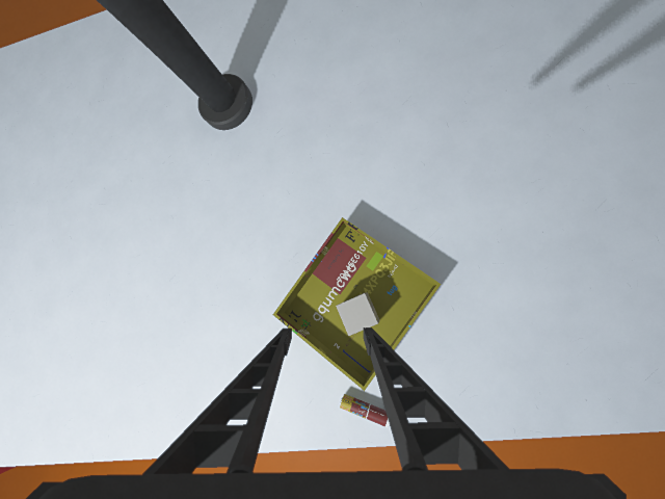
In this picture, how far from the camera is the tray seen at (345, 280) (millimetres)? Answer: 431 mm
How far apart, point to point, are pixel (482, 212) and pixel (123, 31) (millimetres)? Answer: 729 mm
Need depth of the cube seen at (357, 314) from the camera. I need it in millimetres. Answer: 381 mm
